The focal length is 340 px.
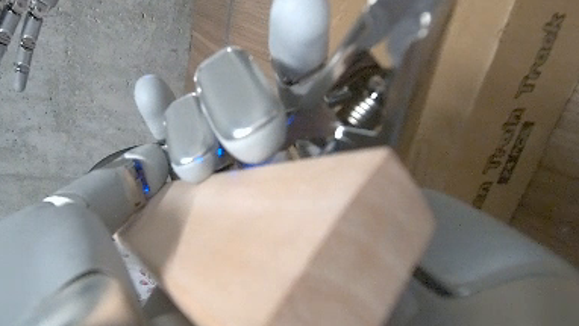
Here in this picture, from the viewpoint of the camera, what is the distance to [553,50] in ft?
0.618

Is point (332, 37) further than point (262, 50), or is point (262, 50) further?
point (262, 50)

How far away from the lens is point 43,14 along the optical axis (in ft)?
1.162

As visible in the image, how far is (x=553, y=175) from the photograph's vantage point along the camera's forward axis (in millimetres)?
215

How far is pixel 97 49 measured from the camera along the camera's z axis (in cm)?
67.3

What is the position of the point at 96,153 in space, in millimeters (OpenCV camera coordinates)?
(-487, -21, 767)

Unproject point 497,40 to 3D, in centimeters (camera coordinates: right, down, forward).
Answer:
(8.4, -4.8, 16.8)

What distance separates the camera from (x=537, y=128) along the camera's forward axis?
8.11 inches

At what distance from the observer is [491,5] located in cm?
17.0

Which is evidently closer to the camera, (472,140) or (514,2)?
(514,2)

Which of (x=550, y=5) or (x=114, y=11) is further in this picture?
(x=114, y=11)

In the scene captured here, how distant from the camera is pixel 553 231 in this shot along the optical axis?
21.4 cm

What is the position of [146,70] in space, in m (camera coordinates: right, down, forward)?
(-0.340, -0.204, 0.748)

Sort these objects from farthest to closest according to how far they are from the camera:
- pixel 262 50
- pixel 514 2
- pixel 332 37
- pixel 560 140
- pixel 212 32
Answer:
1. pixel 212 32
2. pixel 262 50
3. pixel 332 37
4. pixel 560 140
5. pixel 514 2

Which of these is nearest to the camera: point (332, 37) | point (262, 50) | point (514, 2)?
point (514, 2)

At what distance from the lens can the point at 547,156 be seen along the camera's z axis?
217 mm

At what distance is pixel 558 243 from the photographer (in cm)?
21.3

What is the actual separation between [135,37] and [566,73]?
0.729 m

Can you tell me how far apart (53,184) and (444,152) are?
86.6cm

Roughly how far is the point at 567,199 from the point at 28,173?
0.908 m

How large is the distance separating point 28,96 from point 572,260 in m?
0.846

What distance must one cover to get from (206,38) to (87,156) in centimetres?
41.1

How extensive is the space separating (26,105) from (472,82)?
2.664ft
